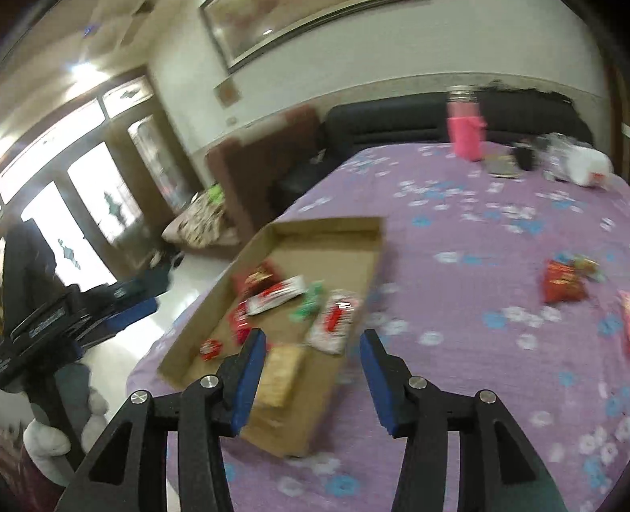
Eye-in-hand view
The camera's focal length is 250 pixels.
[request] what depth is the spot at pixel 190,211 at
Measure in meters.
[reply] 2.27 m or so.
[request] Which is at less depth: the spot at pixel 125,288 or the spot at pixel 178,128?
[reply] The closer one is the spot at pixel 125,288.
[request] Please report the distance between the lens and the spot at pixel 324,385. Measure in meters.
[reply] Maybe 0.20 m.
